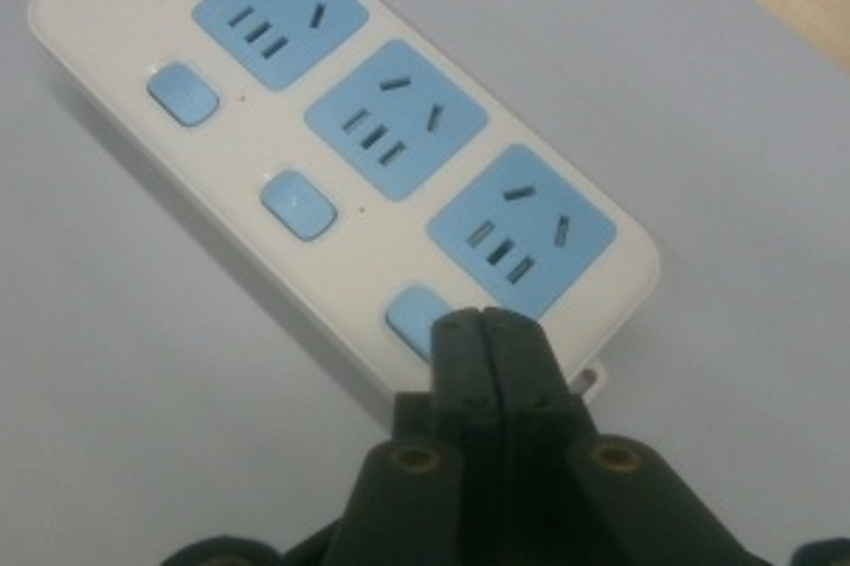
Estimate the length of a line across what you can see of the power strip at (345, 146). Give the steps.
Physical span: about 7.1 cm
Edges: (245, 251), (438, 51)
Apparent span = sqrt((438 - 245)^2 + (251 - 51)^2) = 278 px
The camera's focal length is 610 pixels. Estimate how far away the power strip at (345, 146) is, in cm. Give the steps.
Depth = focal length * physical span / apparent span = 610 * 7.1 / 278 = 15.6 cm
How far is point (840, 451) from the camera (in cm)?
16.8
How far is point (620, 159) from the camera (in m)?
0.18
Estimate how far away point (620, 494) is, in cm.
6.6
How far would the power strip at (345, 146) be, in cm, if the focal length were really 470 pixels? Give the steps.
Depth = focal length * physical span / apparent span = 470 * 7.1 / 278 = 12.0 cm
